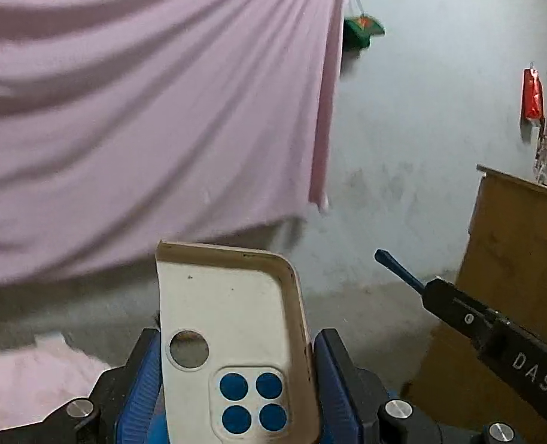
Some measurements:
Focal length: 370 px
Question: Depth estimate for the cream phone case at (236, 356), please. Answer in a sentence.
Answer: The distance from the camera to the cream phone case at (236, 356) is 4.3in.

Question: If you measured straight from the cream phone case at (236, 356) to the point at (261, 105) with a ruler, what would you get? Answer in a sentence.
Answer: The 3D distance between the cream phone case at (236, 356) and the point at (261, 105) comes to 40.8in.

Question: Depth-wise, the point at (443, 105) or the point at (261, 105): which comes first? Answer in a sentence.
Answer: Of the point at (261, 105) and the point at (443, 105), the one nearer the lens is the point at (261, 105).

